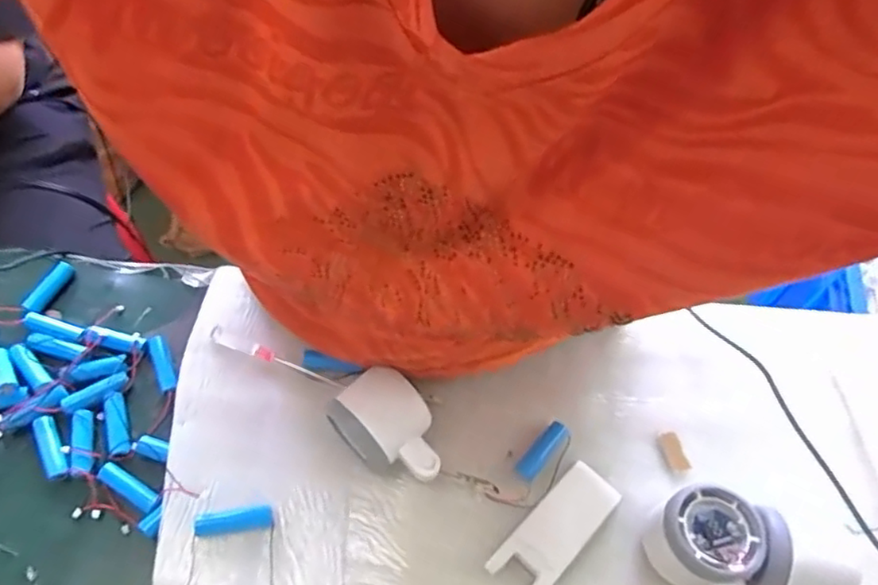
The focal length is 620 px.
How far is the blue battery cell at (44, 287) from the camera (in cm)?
51.7
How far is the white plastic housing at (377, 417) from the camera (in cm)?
42.8
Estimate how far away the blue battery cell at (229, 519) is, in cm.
41.0
